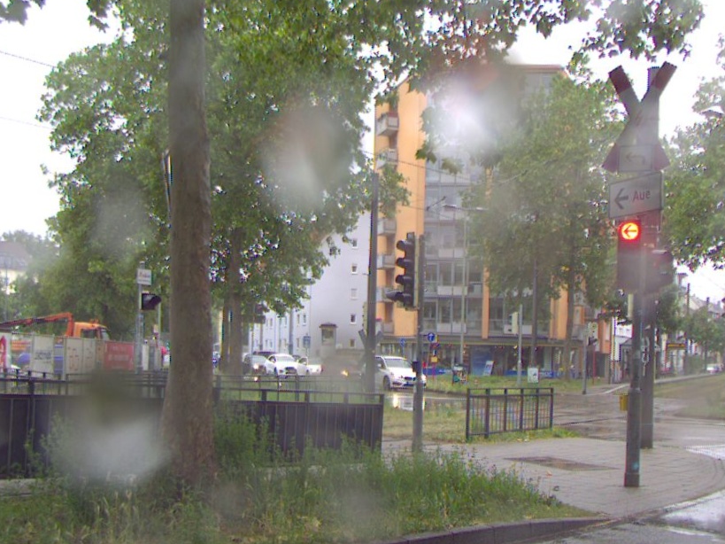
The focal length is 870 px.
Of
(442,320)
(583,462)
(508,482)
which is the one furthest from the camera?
(442,320)

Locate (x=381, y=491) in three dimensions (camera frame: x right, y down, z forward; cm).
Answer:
(17, 193, 786)

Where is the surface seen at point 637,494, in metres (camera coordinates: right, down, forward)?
(3.02, 2.36, 9.66)

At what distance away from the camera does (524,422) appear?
62.3 ft

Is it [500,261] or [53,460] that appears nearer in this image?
[53,460]

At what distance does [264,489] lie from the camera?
6974 mm

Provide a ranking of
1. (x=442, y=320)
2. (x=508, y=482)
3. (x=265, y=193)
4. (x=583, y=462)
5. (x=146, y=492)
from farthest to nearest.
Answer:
(x=442, y=320), (x=265, y=193), (x=583, y=462), (x=508, y=482), (x=146, y=492)

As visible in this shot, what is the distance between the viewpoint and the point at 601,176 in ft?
37.3

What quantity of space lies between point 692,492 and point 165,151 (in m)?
6.98

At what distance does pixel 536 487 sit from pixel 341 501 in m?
2.43

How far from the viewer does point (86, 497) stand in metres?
6.14

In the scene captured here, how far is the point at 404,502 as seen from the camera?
759 centimetres

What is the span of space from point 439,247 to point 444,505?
61148 mm

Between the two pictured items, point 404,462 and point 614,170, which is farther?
point 614,170

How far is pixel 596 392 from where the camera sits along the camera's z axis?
11.0 meters

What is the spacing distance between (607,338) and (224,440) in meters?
5.72

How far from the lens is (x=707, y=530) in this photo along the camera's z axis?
25.3ft

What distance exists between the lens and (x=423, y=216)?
68.5 m

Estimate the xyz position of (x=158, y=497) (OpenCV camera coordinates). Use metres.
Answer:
(-1.56, 1.65, 6.45)

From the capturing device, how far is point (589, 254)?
11.1 metres

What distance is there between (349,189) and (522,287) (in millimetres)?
30414

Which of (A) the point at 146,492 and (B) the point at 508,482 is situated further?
(B) the point at 508,482

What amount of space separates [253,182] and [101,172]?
229 inches
